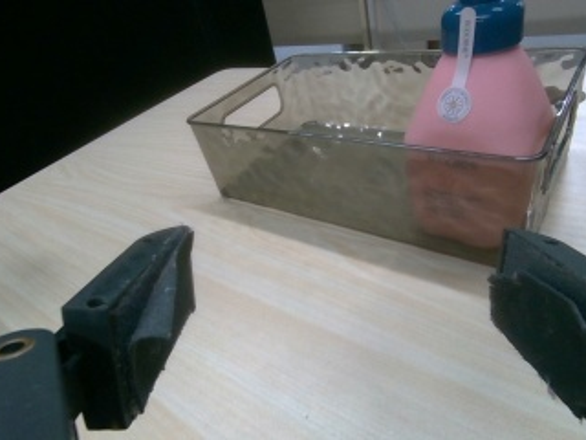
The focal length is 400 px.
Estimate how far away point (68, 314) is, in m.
0.064
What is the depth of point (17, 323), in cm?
29.4
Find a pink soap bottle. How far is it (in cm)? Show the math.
Position in the image: (484, 112)
Edge pixels: (420, 102), (547, 137)
Size in the image = √((547 − 420)² + (137 − 102)²) = 132 px
True size ≈ 6.7 cm
Depth = focal length × true size ÷ size in the image = 400 × 6.7 ÷ 132 = 20.3 cm
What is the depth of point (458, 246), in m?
0.241
